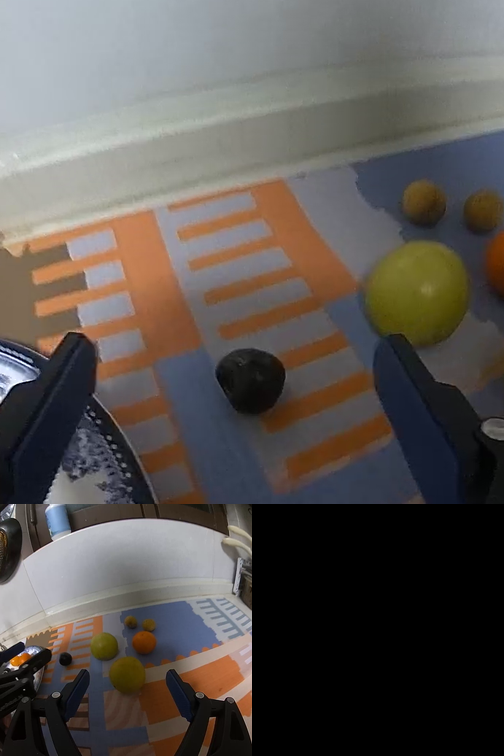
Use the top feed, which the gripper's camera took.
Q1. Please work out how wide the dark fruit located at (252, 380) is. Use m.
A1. around 0.026m

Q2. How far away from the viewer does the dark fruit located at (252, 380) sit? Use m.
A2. around 0.163m

